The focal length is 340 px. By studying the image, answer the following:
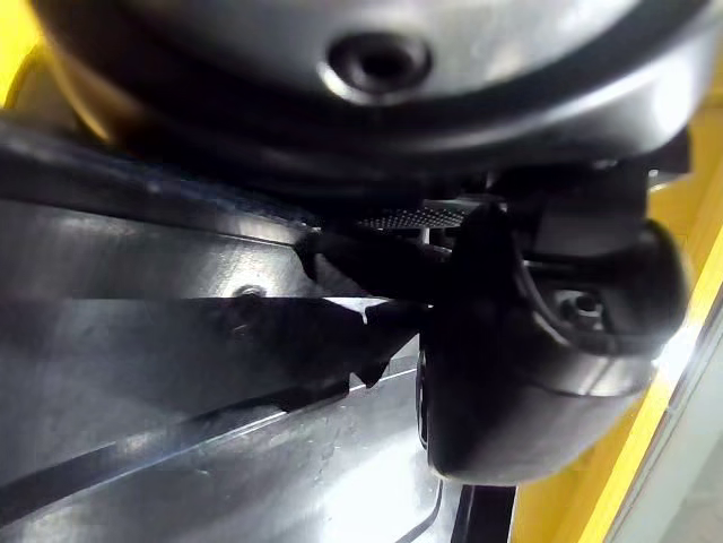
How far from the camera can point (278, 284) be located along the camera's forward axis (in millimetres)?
77

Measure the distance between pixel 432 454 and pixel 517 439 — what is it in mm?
26

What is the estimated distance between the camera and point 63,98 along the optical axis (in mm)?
57

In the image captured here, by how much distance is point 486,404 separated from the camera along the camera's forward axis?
2.46 inches

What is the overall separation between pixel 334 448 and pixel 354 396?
19mm

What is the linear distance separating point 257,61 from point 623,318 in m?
0.062

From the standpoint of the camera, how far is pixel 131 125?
0.052 metres

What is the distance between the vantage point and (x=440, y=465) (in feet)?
0.257

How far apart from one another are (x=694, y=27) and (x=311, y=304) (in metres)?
0.078

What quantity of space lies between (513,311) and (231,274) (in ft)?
0.178

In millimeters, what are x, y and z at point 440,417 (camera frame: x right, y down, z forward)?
(14, 29, 75)

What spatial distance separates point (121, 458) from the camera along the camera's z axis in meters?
0.072

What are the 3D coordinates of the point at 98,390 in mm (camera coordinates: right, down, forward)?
(-51, 19, 63)

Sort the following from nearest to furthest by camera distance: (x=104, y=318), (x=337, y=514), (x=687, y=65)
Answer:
(x=687, y=65)
(x=104, y=318)
(x=337, y=514)

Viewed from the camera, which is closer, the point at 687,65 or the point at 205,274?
the point at 687,65

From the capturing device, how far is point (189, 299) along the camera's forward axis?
0.218ft

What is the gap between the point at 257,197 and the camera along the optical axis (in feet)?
0.211

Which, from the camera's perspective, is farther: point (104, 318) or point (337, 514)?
point (337, 514)

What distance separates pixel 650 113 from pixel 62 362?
0.097m

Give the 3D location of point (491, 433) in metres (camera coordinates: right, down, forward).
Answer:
(0.022, 0.028, 0.065)

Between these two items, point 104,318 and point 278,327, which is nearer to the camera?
point 104,318

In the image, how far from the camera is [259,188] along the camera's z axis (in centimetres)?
6.2

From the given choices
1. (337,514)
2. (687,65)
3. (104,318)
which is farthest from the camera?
(337,514)
